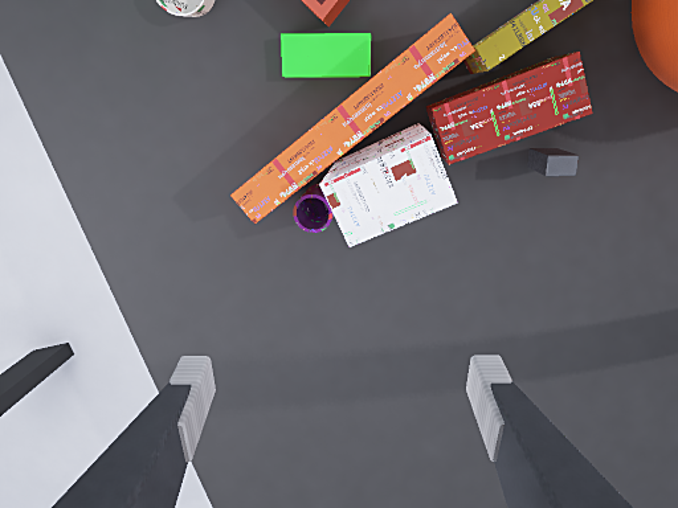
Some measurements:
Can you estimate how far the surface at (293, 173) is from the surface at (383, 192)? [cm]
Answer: 9.7cm
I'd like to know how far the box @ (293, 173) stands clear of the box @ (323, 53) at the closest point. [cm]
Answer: 0.6cm
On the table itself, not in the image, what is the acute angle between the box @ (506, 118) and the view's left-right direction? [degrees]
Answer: 21 deg
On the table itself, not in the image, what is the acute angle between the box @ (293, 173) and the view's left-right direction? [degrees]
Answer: 38 deg
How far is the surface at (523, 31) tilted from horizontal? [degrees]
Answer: 0 deg
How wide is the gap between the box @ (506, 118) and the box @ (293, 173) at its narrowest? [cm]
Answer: 1.9cm
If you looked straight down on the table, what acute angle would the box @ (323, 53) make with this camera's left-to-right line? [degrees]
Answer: 0 deg
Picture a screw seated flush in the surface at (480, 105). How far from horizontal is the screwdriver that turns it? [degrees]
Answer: 90 deg
